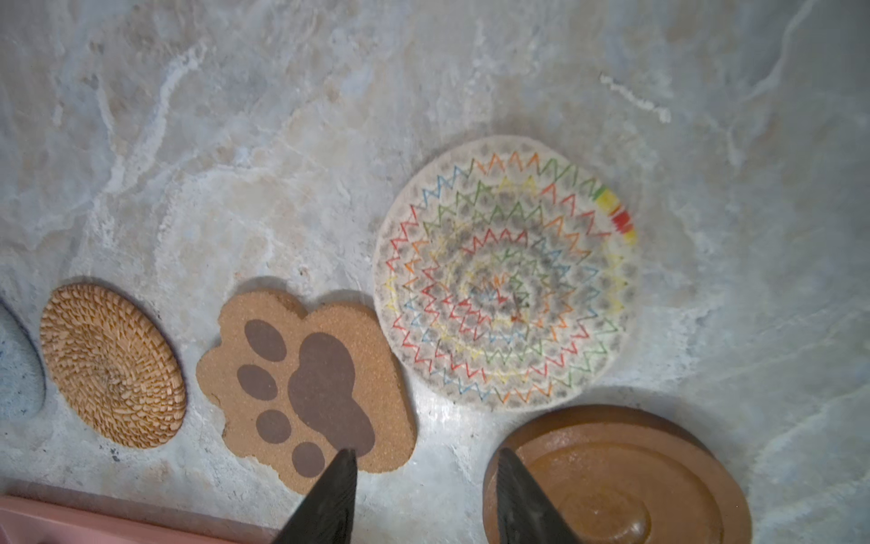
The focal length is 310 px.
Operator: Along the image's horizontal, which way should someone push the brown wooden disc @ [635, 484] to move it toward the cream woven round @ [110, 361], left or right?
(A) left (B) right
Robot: (A) left
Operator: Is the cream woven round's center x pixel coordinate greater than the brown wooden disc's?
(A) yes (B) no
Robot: (B) no
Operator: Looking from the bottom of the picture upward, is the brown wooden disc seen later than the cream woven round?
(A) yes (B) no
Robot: (B) no
